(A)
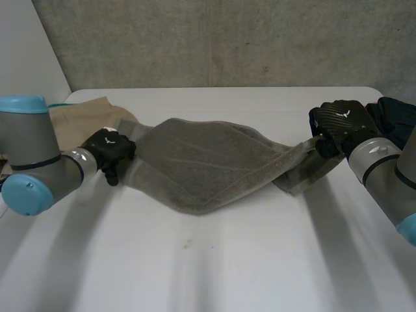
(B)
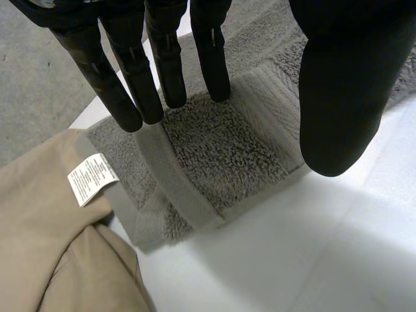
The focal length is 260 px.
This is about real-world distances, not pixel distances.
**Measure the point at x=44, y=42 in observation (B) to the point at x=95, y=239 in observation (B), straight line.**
0.446 metres

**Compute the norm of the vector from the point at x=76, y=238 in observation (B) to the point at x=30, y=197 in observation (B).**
0.081 metres

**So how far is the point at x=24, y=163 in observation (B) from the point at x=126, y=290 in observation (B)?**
0.189 metres

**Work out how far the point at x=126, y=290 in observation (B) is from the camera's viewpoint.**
0.150 metres

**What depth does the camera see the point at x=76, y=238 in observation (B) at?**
0.185 metres

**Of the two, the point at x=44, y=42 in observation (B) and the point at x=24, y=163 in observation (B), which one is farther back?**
The point at x=44, y=42 in observation (B)

